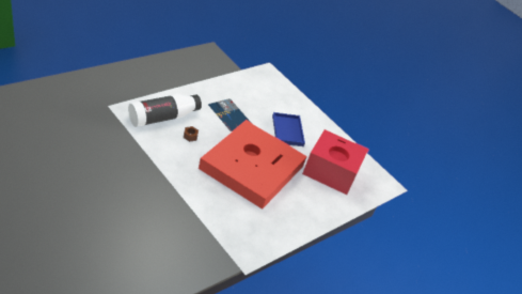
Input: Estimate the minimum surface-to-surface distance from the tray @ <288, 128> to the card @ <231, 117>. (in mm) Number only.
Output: 41
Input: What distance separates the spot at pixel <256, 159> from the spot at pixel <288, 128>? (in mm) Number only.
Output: 148
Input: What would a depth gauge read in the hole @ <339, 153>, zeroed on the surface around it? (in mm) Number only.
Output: 12
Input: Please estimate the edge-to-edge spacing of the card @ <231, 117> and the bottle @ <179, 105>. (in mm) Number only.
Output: 31
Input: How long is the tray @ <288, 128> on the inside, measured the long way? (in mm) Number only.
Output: 77
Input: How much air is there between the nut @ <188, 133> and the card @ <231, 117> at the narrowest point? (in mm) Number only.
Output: 63
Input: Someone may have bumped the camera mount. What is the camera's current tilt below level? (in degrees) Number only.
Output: 41
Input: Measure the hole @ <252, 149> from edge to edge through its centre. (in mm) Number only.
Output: 32
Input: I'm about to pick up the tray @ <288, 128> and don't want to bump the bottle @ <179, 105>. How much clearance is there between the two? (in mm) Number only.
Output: 144
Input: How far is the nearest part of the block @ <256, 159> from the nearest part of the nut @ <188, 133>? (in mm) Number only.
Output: 44
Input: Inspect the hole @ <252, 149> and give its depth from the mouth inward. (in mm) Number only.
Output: 19
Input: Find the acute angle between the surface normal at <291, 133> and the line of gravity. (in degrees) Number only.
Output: 0
